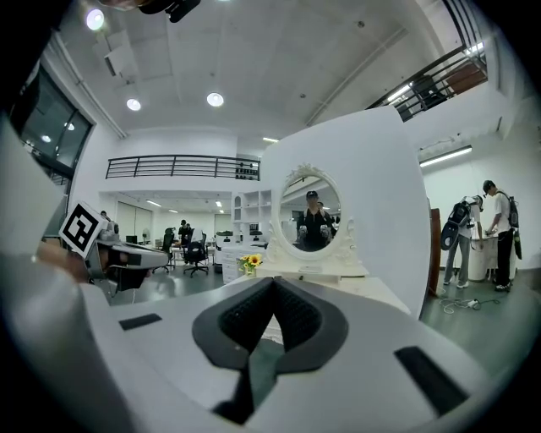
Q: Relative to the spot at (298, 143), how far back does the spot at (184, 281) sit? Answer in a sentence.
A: The gap is 1.1 ft.
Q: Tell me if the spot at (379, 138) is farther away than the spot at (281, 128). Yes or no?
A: no
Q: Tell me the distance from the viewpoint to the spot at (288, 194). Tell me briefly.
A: Close to 3.3 ft.
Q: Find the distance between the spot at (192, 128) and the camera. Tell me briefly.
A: Looks like 12.3 ft.
